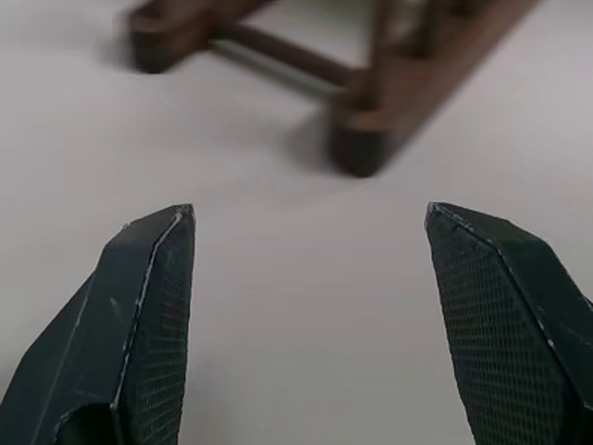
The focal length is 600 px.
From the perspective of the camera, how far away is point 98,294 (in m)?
0.071

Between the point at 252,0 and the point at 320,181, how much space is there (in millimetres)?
106

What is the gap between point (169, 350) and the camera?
3.16 inches

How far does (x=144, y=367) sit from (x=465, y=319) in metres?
0.049

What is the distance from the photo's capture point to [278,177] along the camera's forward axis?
0.197m

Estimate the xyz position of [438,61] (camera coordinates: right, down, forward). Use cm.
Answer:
(5.1, -5.8, 21.4)

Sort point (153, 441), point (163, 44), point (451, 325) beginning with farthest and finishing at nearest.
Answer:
1. point (163, 44)
2. point (451, 325)
3. point (153, 441)

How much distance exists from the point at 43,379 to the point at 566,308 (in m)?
0.060

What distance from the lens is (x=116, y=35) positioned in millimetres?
248

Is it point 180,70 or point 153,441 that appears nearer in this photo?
point 153,441

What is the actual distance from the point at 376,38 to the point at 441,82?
0.169 ft

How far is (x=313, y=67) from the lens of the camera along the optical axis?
0.719ft

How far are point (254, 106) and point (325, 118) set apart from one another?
0.027 metres

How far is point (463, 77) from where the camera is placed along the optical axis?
234mm

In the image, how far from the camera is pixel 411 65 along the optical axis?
21.0 cm

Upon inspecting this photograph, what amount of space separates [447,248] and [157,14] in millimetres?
171

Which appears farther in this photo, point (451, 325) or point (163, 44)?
point (163, 44)

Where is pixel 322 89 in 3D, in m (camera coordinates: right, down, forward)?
(0.010, -0.051, 0.229)

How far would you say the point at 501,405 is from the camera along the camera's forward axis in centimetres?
8.0

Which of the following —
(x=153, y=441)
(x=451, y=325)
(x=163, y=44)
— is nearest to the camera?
(x=153, y=441)

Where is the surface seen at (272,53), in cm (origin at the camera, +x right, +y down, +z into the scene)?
(-0.9, -6.6, 22.7)

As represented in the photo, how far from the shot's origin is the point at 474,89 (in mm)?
237
